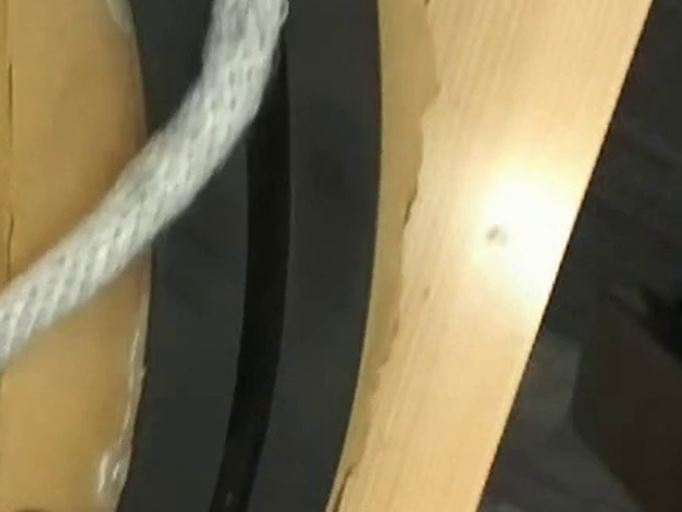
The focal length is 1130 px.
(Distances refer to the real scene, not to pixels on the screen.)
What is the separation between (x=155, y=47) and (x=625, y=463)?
18.9cm

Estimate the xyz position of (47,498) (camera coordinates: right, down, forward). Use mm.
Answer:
(-96, 81, 364)

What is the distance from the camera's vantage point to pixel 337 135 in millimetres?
318

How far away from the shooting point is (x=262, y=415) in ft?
1.14

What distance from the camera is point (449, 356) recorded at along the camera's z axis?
45.0cm

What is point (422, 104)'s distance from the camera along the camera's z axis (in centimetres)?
34.0

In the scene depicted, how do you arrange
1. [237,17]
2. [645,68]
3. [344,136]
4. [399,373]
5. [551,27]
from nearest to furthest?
[237,17] → [344,136] → [551,27] → [399,373] → [645,68]

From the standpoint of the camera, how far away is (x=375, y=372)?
0.43 meters

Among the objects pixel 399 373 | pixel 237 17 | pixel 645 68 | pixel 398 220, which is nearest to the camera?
pixel 237 17

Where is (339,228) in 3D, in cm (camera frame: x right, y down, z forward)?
(-0.1, -0.8, 32.8)

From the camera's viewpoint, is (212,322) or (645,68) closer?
(212,322)

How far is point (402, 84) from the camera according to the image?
0.33 meters

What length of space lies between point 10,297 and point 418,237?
0.526 feet

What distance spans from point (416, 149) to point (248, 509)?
4.86 inches

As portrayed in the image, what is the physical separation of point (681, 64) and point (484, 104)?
1.05 meters

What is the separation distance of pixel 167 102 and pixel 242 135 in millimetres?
23

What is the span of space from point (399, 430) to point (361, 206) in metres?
0.15

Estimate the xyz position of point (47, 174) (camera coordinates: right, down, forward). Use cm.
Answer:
(-8.5, -2.4, 32.3)

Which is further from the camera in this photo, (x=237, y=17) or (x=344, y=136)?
(x=344, y=136)

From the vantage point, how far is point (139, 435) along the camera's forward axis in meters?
0.34

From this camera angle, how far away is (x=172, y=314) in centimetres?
33.1

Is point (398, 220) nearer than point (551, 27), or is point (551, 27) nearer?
point (398, 220)

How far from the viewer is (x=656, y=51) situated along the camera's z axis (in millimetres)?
1386
